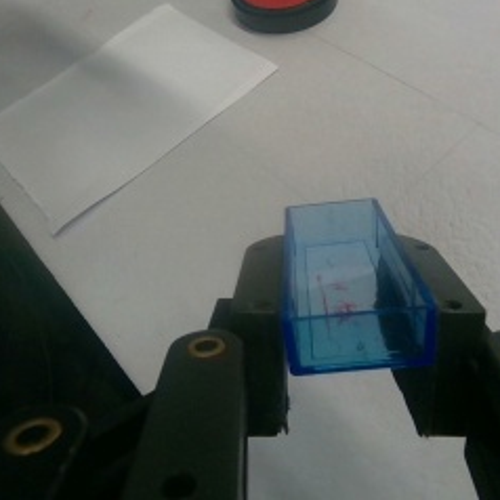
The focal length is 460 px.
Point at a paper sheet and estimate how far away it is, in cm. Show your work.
Pixel: (131, 99)
Edge pixels: (17, 179), (216, 36)
Span in the image = √((216 − 17)² + (179 − 36)²) = 245 px
True span ≈ 14.6 cm
Distance = focal length × true span ÷ span in the image = 460 × 14.6 ÷ 245 = 27.4 cm
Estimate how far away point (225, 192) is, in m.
0.224
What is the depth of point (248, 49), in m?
0.279
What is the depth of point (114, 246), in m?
0.215
